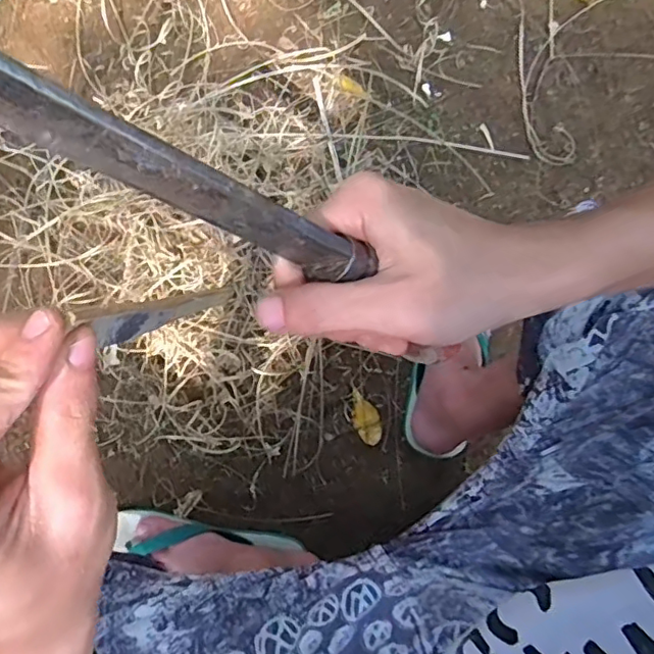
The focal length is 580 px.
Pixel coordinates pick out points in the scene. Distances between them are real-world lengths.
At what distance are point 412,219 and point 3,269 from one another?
70.9cm

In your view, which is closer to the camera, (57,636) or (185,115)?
(57,636)

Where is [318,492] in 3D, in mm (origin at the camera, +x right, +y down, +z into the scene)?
(-13, 211, 768)

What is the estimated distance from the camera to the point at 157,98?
0.782 meters

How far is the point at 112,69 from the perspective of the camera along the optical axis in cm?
77.8

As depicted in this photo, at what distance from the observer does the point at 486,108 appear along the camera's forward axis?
2.817ft

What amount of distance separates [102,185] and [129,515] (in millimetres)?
439

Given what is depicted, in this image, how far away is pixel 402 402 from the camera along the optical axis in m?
0.791

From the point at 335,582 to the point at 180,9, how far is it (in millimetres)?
766

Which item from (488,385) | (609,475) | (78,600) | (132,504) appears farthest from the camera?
(132,504)

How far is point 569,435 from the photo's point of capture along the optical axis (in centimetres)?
46.0

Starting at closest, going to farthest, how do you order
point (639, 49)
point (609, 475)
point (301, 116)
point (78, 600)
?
point (78, 600) → point (609, 475) → point (301, 116) → point (639, 49)

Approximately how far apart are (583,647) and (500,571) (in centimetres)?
15.8

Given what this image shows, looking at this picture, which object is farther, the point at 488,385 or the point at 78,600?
the point at 488,385

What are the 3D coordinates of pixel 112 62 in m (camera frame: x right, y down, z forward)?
(-0.305, -0.377, 0.776)

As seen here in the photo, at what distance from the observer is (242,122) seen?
78.0 centimetres

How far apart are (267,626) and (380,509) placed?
0.321 m

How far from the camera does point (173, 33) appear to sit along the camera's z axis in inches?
31.31

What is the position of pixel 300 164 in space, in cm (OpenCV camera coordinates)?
(-3.8, -22.4, 78.1)

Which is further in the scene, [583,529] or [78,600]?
[583,529]

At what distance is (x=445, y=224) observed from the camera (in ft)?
0.796

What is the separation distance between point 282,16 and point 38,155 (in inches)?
16.32

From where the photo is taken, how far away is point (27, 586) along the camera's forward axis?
7.45 inches
